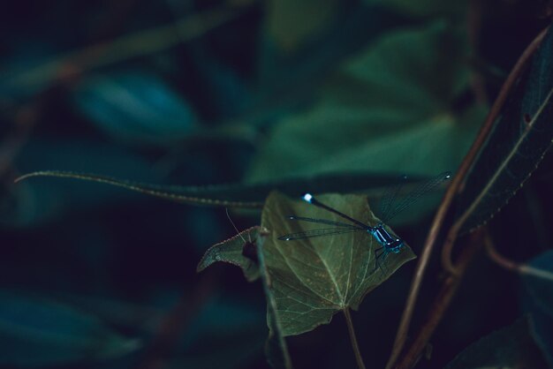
> From the camera, how far is the ivy-shaped leaf at column 311, row 262?
a: 38.5 cm
b: 74.6 cm
c: 19.9 cm
d: 10.3 cm
c
> What's the camera's distance to pixel column 496, row 35?
a: 52.7 cm
b: 26.6 cm
b
> Would you say the green leaf at column 382, row 113 is behind the damselfly, depth-wise, from the camera's view?
a: No
b: Yes
b
